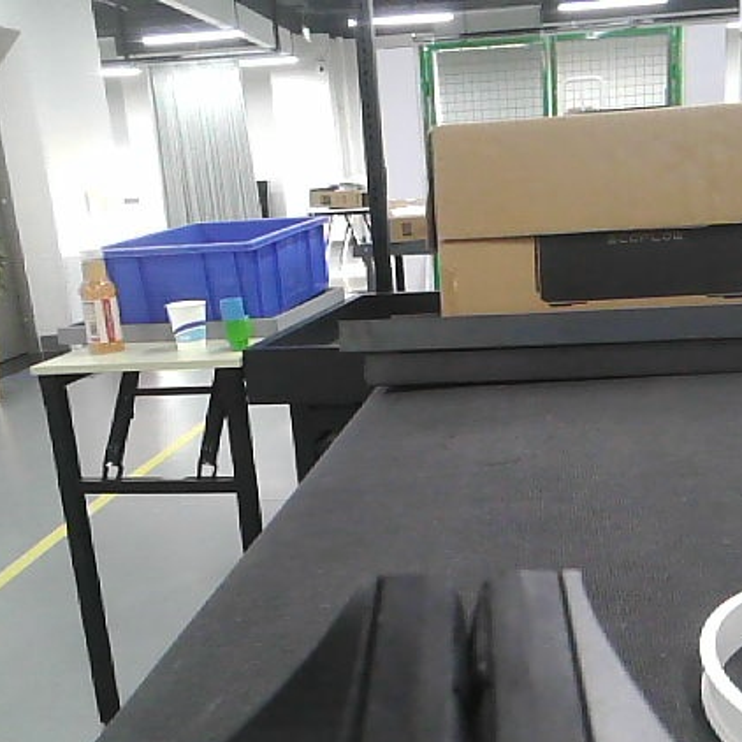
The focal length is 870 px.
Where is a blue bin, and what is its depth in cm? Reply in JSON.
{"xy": [268, 262], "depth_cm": 179.8}
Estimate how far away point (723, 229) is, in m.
1.033
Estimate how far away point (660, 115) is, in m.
1.006
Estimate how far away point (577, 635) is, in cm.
9.4
